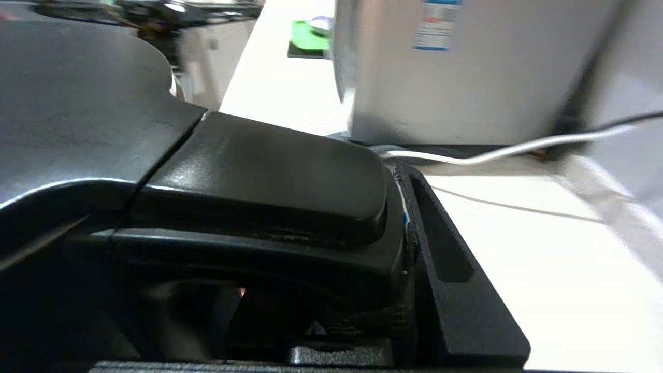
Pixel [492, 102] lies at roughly 20.2 in from the camera.
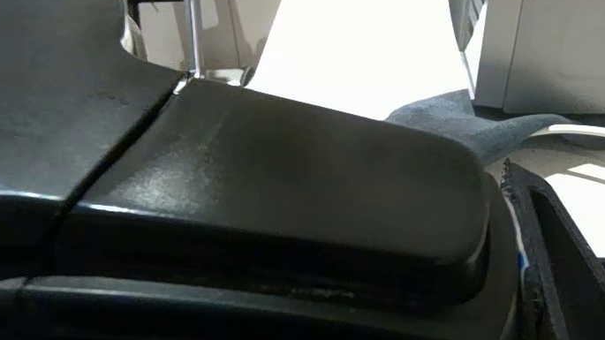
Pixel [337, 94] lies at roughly 24.1 in from the camera.
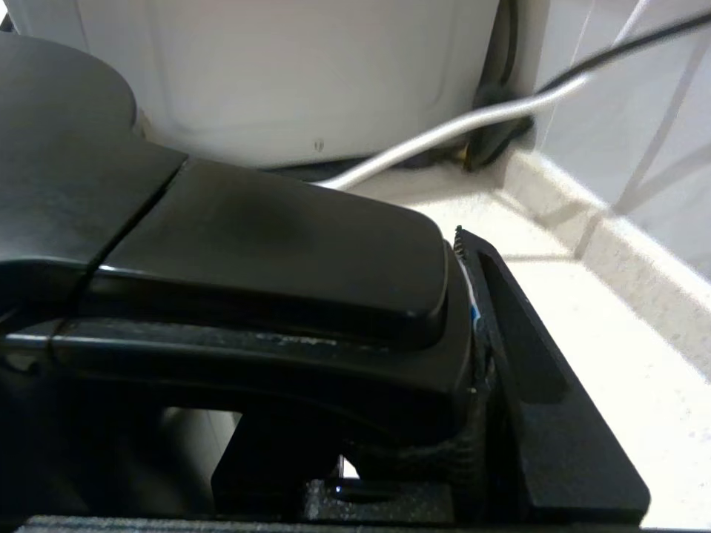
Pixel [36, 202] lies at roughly 2.6 in from the camera.
